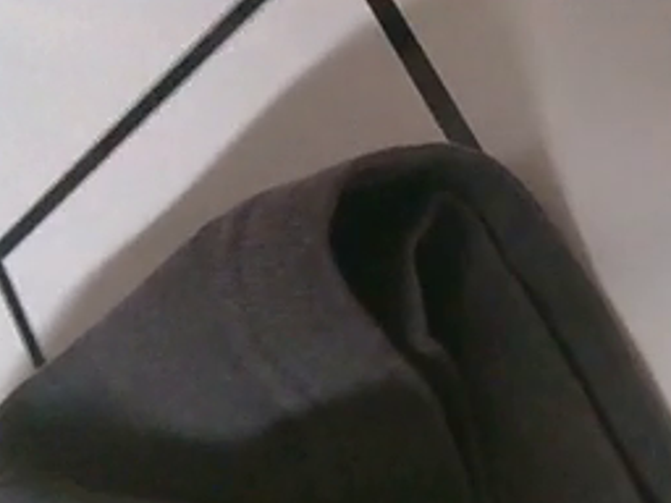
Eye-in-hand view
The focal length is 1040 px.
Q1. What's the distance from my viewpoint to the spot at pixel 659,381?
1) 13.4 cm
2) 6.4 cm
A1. 1

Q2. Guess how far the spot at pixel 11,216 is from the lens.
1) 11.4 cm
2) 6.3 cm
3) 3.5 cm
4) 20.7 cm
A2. 4

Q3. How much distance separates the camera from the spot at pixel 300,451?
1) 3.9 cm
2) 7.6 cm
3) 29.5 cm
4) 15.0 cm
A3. 4

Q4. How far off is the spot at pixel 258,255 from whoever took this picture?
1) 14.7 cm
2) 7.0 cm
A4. 1

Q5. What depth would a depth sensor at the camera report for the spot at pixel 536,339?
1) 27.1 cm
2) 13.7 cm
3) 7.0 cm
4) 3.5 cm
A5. 2

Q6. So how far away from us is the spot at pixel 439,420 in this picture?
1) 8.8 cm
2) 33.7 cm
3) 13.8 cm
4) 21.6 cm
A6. 3

